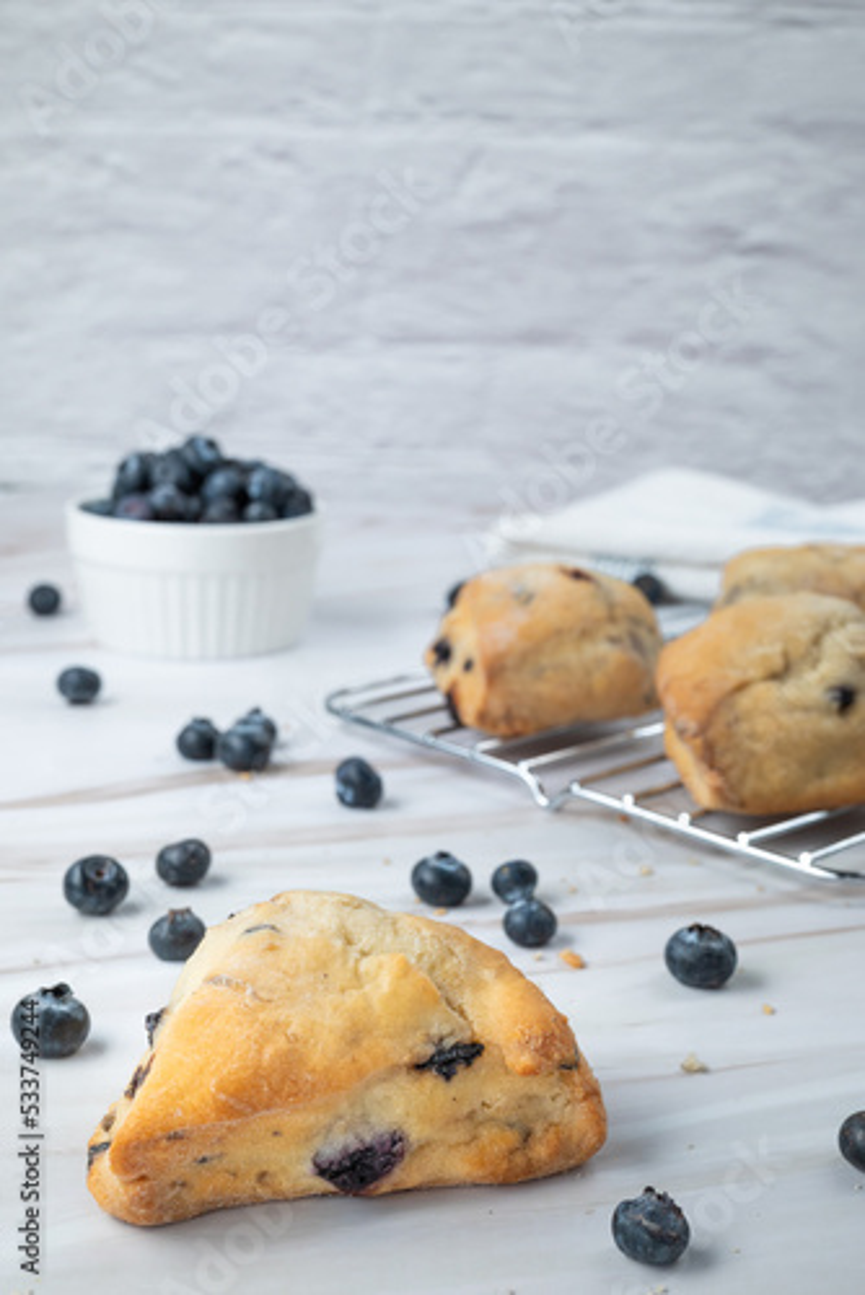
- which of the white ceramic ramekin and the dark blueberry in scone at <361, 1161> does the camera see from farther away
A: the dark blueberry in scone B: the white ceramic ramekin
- B
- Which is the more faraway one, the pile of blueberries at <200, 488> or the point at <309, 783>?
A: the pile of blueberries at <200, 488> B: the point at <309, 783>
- A
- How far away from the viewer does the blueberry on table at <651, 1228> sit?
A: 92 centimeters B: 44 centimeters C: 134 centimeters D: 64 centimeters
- B
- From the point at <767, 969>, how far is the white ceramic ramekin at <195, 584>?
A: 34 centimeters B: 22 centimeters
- A
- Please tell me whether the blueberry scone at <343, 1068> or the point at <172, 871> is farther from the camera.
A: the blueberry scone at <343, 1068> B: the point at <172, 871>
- B
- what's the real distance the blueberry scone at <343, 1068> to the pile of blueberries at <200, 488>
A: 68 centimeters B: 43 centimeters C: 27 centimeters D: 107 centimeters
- B
